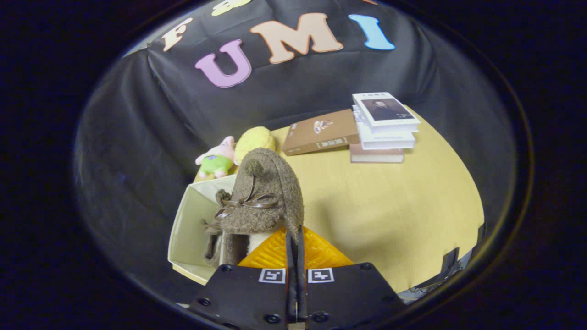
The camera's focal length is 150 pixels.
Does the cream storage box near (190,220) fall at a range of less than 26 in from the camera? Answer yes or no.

Yes.

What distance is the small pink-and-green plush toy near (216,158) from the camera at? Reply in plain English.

From the viewpoint of this photo, the small pink-and-green plush toy near (216,158) is 21.4 in away.

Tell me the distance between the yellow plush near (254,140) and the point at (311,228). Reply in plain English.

From the yellow plush near (254,140) to the point at (311,228) it is 15.2 in.

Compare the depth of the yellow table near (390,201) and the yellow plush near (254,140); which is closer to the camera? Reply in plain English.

In the depth comparison of the yellow table near (390,201) and the yellow plush near (254,140), the closer one is the yellow table.

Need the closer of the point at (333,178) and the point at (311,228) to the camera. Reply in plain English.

Of the point at (333,178) and the point at (311,228), the camera is closer to the point at (311,228).

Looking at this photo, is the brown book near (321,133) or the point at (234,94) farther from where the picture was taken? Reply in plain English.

Between the brown book near (321,133) and the point at (234,94), the greater distance from the camera belongs to the point at (234,94).

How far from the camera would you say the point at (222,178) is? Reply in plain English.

From the lens, the point at (222,178) is about 12.8 in away.

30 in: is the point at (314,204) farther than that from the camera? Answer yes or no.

No.

